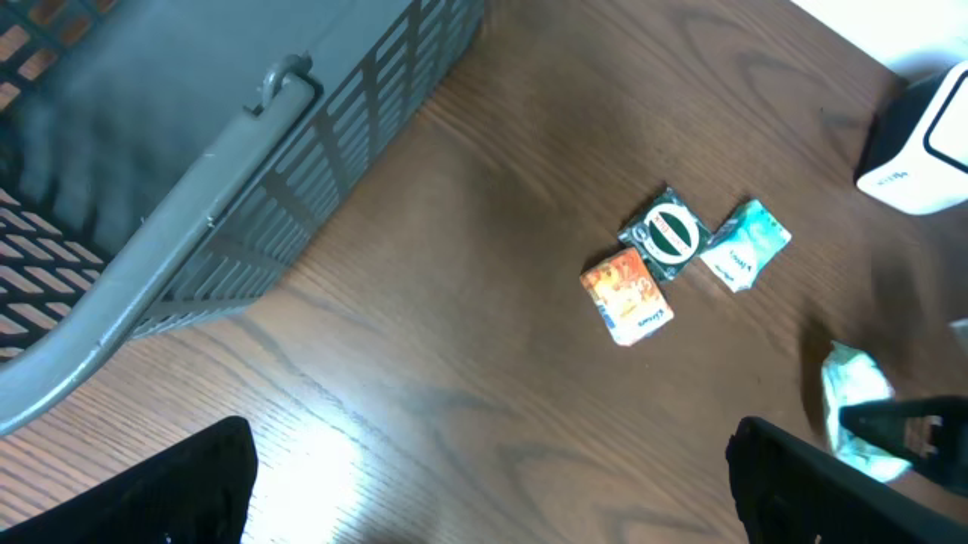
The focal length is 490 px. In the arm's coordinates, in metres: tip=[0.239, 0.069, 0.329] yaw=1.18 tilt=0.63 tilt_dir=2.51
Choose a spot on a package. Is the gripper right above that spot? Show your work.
Package: at (620, 284)
Going straight down, the gripper lands at: (419, 368)
Gap right in the image ≈ 0.171 m
Gap up in the image ≈ 0.074 m
Image right, in the arm's axes = (cos(yaw), sin(yaw)) = (cos(1.18), sin(1.18)) = (0.381, 0.925)
Image up, in the arm's axes = (-sin(yaw), cos(yaw)) = (-0.925, 0.381)
Move = gap right · image right + gap up · image up = 0.171 · (0.381, 0.925) + 0.074 · (-0.925, 0.381) = (-0.003, 0.186) m
New position = tip + move = (0.239, 0.069) + (-0.003, 0.186) = (0.236, 0.255) m
Distance to move = √((-0.003)² + 0.186²) = 0.186 m
Lined up (within 0.02 m)? 0.186 ≥ 0.02, so no
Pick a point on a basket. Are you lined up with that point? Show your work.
Basket: at (96, 289)
Going straight down, the gripper lands at: (419, 368)
Gap right in the image ≈ -0.119 m
Gap up in the image ≈ 0.036 m
Image right, in the arm's axes = (cos(yaw), sin(yaw)) = (cos(1.18), sin(1.18)) = (0.381, 0.925)
Image up, in the arm's axes = (-sin(yaw), cos(yaw)) = (-0.925, 0.381)
Move = gap right · image right + gap up · image up = -0.119 · (0.381, 0.925) + 0.036 · (-0.925, 0.381) = (-0.079, -0.096) m
New position = tip + move = (0.239, 0.069) + (-0.079, -0.096) = (0.160, -0.027) m
Distance to move = √((-0.079)² + (-0.096)²) = 0.124 m
Lined up (within 0.02 m)? 0.124 ≥ 0.02, so no
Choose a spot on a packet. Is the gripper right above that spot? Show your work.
Packet: at (663, 233)
Going straight down, the gripper lands at: (419, 368)
Gap right in the image ≈ 0.216 m
Gap up in the image ≈ 0.124 m
Image right, in the arm's axes = (cos(yaw), sin(yaw)) = (cos(1.18), sin(1.18)) = (0.381, 0.925)
Image up, in the arm's axes = (-sin(yaw), cos(yaw)) = (-0.925, 0.381)
Move = gap right · image right + gap up · image up = 0.216 · (0.381, 0.925) + 0.124 · (-0.925, 0.381) = (-0.032, 0.247) m
New position = tip + move = (0.239, 0.069) + (-0.032, 0.247) = (0.207, 0.316) m
Distance to move = √((-0.032)² + 0.247²) = 0.249 m
Lined up (within 0.02 m)? 0.249 ≥ 0.02, so no
